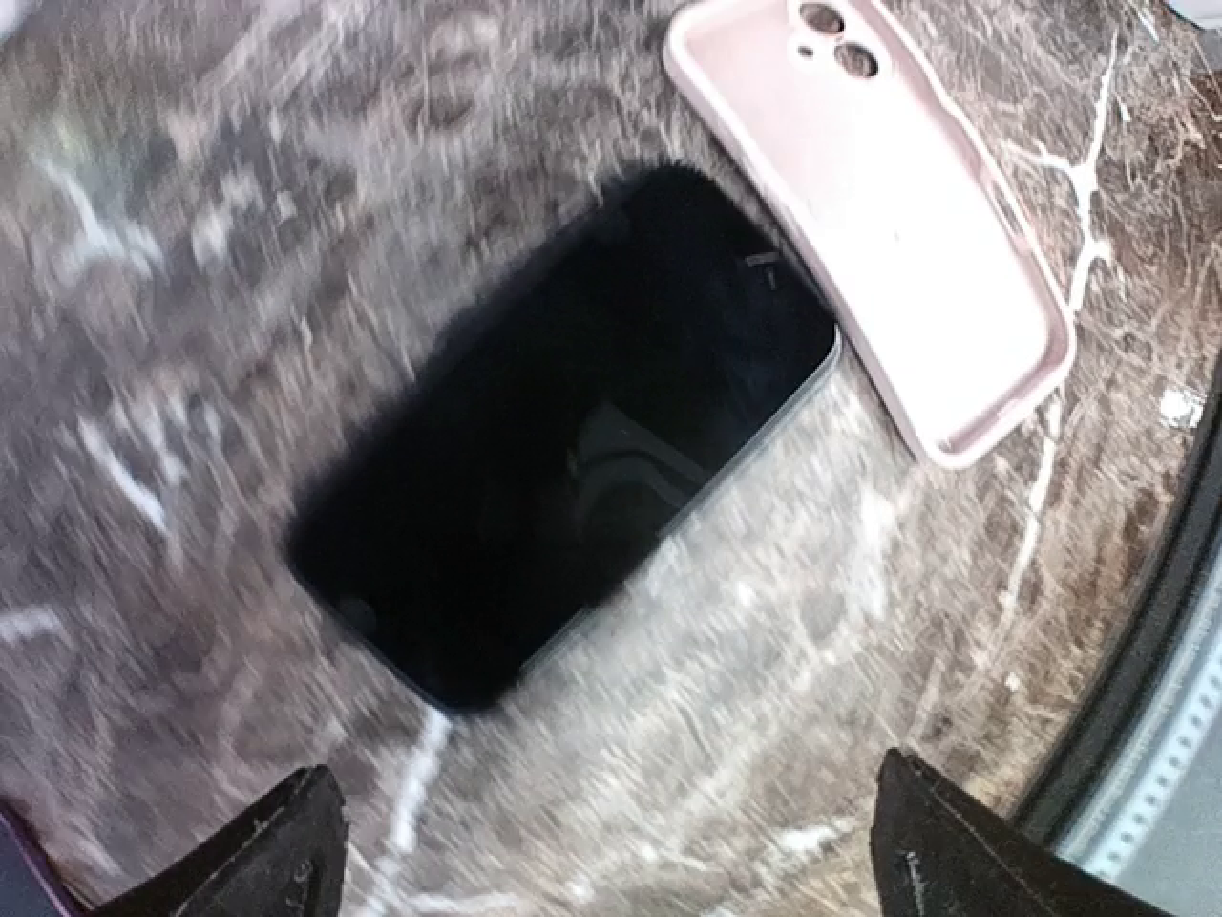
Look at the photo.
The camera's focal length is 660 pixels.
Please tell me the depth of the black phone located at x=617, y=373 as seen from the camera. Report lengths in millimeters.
Maybe 164 millimeters.

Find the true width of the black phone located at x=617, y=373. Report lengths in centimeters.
7.3 centimeters or so.

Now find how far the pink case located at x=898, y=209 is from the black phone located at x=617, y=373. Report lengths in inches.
I'd say 3.8 inches.

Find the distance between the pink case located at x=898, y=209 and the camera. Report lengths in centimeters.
That's 16.8 centimeters.

